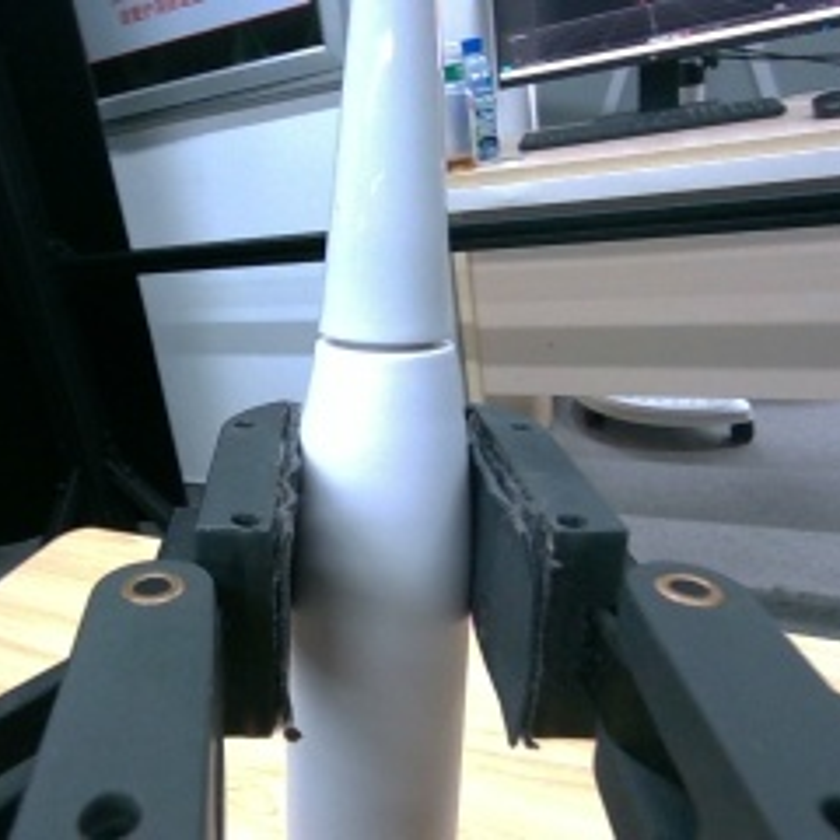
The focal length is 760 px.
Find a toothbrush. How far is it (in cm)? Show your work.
Position in the image: (379, 509)
Edges: (304, 418), (465, 422)
Size in pixels = √((465 - 304)² + (422 - 418)²) = 161 px
Real size ≈ 2.0 cm
Distance from the camera = focal length × real size / size in pixels = 760 × 2.0 / 161 = 9.4 cm
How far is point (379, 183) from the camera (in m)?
0.087
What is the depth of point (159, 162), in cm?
153.9
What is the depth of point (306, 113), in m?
1.371
